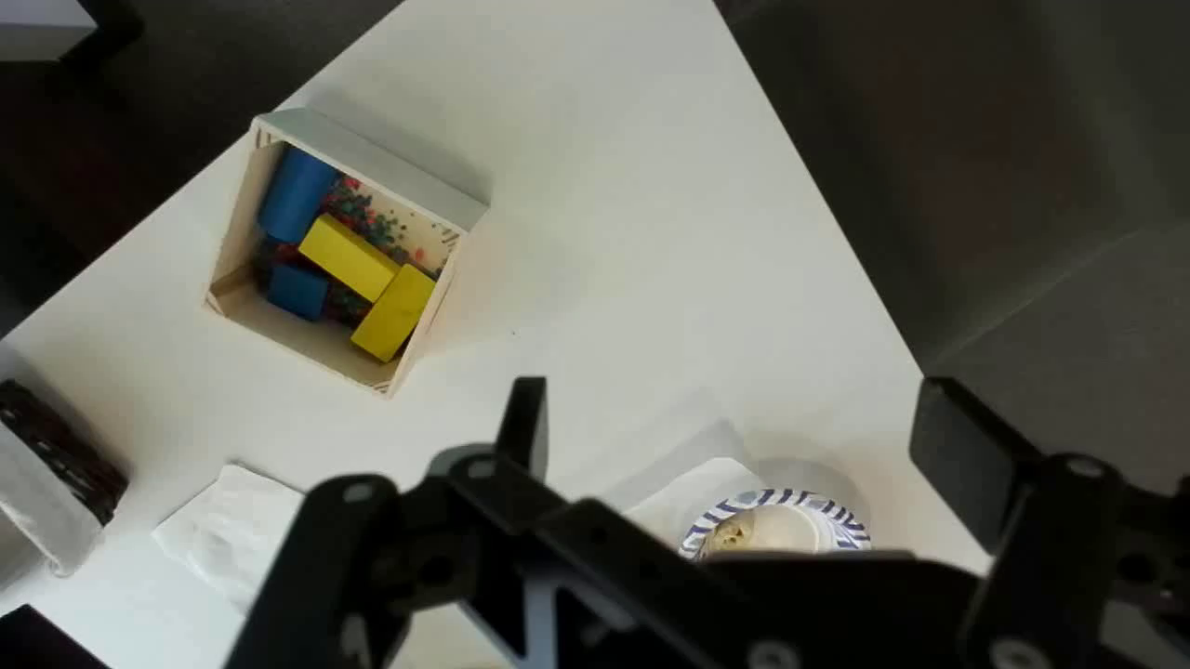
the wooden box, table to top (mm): 55
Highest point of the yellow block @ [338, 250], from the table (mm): 19
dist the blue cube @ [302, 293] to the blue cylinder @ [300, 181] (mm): 77
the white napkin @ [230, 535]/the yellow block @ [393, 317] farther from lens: white napkin
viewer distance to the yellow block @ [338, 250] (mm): 455
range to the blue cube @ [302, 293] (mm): 466
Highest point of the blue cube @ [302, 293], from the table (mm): 21
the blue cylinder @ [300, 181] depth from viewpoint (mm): 435
